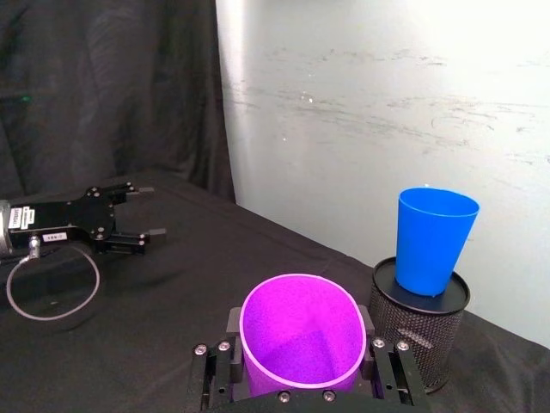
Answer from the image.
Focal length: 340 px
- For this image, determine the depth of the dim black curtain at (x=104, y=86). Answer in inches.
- around 29.4 in
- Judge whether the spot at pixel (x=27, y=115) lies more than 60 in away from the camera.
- nope
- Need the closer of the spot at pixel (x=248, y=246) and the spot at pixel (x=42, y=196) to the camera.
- the spot at pixel (x=248, y=246)
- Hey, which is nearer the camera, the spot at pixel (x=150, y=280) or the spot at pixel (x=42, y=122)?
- the spot at pixel (x=150, y=280)
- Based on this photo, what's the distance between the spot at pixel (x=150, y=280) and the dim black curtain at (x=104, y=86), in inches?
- around 20.0 in
